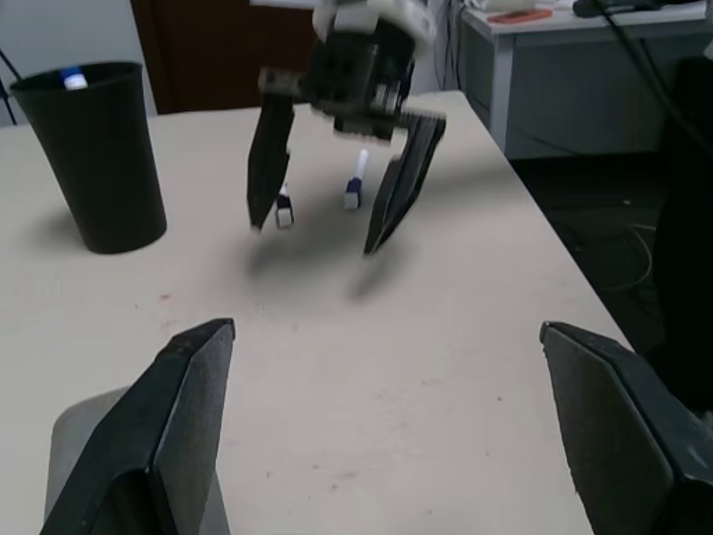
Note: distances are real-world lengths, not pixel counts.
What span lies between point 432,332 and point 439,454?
77 millimetres

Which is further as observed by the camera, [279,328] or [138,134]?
[138,134]

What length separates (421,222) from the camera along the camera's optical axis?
1.263 ft

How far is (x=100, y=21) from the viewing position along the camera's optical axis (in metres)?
1.999

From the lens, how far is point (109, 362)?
0.910 feet

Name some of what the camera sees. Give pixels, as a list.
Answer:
- case (82, 453)

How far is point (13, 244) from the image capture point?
1.317ft

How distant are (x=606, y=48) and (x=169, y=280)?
6.439ft

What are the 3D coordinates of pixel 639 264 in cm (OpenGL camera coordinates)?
(78.8, 0.8, -154.7)

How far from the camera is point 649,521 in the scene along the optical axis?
0.077 meters

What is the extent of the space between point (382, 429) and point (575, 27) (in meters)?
1.330

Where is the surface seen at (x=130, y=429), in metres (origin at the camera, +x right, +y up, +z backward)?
(-0.034, -0.024, -0.079)

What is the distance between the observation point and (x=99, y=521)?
0.066 m

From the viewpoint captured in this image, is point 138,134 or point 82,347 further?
point 138,134

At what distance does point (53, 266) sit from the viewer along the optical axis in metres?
0.367

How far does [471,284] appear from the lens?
31.5 cm

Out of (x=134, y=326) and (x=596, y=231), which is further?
(x=596, y=231)

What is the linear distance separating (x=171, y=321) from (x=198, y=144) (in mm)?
320
